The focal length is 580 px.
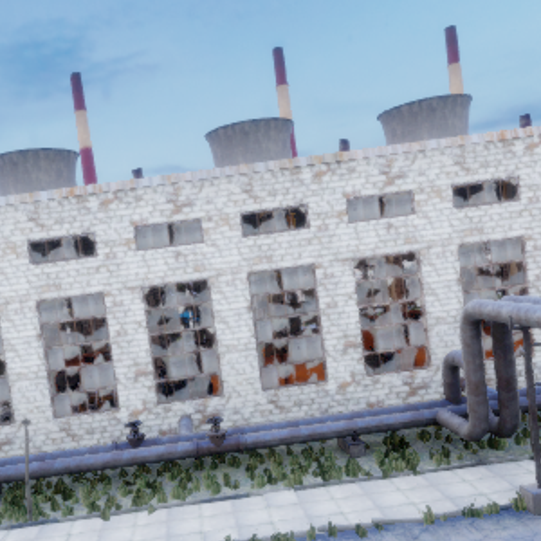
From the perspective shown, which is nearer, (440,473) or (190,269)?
(440,473)

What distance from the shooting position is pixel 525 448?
2028 cm

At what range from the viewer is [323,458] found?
68.3ft

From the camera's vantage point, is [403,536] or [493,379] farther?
[493,379]

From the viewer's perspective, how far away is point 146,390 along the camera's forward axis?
2386 centimetres

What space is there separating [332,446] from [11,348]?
13697mm

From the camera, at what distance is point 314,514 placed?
16.3 meters

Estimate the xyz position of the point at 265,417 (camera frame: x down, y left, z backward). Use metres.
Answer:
(6.37, 0.28, -24.64)

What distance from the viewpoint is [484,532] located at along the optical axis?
1469 centimetres

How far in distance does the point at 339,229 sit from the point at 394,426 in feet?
27.9

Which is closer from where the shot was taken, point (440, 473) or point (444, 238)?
point (440, 473)

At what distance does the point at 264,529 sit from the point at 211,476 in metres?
3.59

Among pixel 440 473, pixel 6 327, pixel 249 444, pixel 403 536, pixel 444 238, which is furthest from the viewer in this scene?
pixel 444 238

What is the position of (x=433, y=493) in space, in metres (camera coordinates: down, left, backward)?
(6.53, -4.65, -17.22)

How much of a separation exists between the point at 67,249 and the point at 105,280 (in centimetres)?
1912

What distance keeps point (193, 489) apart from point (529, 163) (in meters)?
19.3

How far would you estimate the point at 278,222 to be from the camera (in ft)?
91.7

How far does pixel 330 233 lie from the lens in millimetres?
25095

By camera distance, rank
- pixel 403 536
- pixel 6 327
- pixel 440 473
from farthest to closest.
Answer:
1. pixel 6 327
2. pixel 440 473
3. pixel 403 536

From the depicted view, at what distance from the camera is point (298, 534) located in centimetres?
1502

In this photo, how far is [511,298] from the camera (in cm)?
1769

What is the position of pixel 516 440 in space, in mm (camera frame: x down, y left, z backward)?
(5845, -8174, -20535)

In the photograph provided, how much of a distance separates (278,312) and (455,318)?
8969 millimetres
